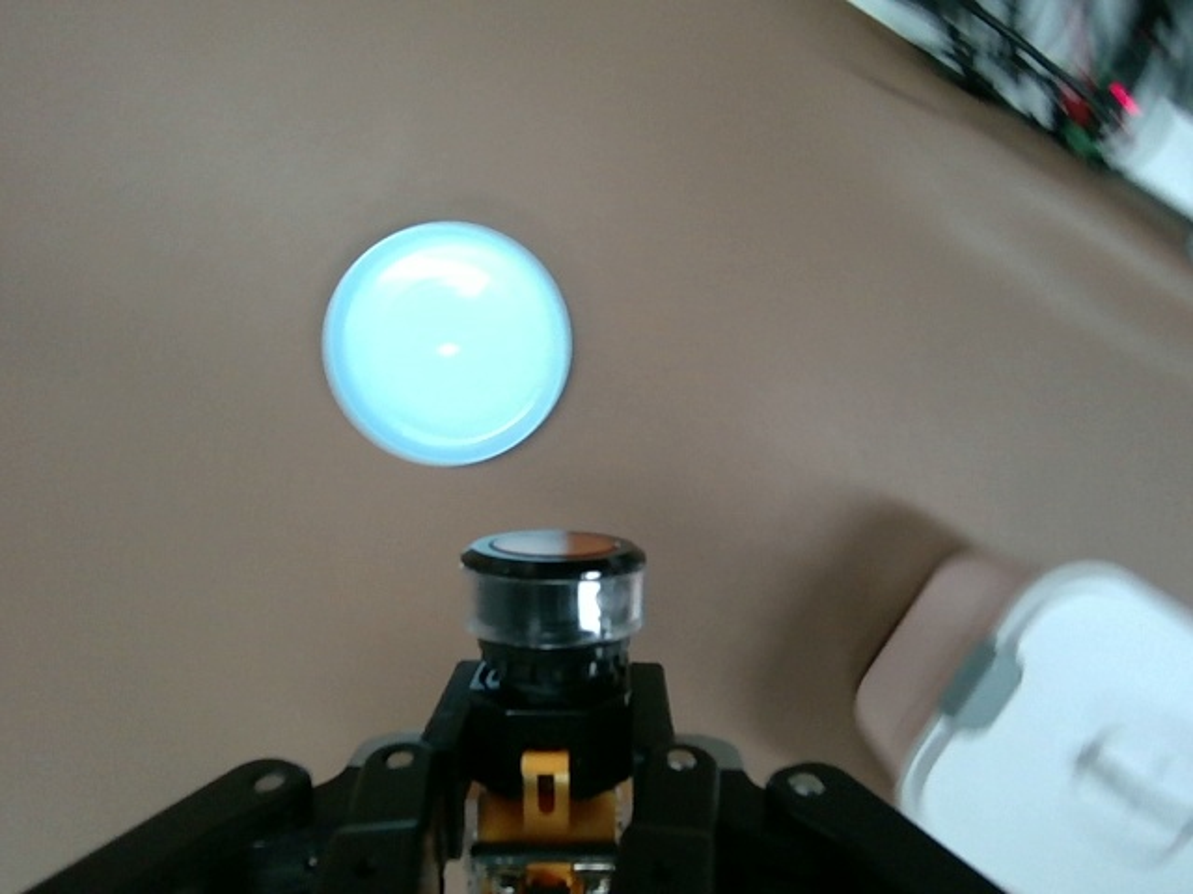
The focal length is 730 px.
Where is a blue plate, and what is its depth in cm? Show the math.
Position in the image: (444, 326)
Edge pixels: (323, 343), (569, 343)
Apparent size = 569 − 323 = 246 px
True size ≈ 18.9 cm
Depth = focal length × true size ÷ apparent size = 730 × 18.9 ÷ 246 = 56.1 cm
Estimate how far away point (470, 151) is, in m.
0.558
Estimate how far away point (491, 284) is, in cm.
56.6
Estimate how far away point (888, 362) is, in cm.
61.4
